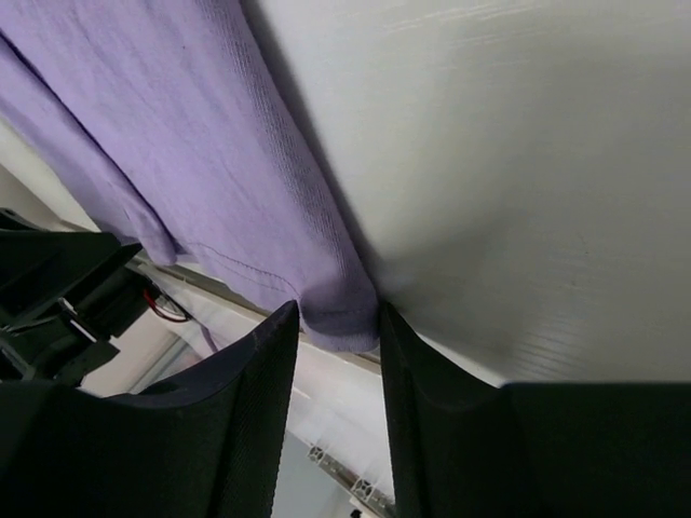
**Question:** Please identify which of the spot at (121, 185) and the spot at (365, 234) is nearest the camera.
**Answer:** spot at (365, 234)

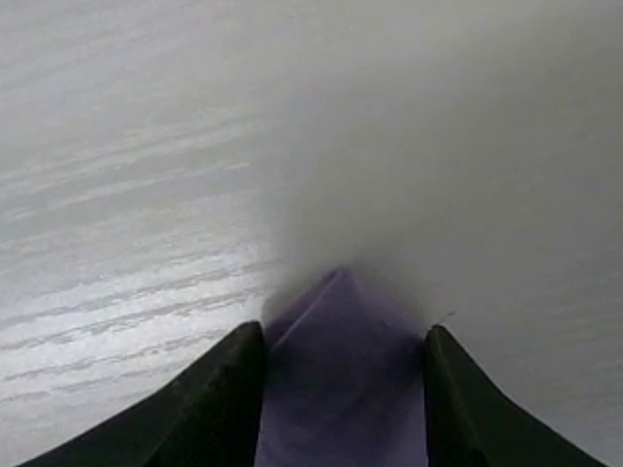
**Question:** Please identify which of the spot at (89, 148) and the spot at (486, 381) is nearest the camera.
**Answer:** spot at (486, 381)

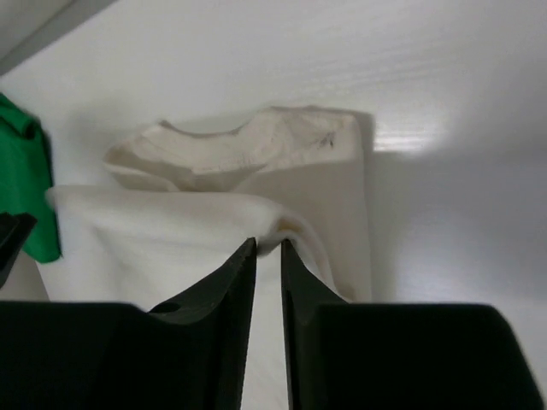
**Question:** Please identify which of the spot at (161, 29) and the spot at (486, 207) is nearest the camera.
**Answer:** spot at (486, 207)

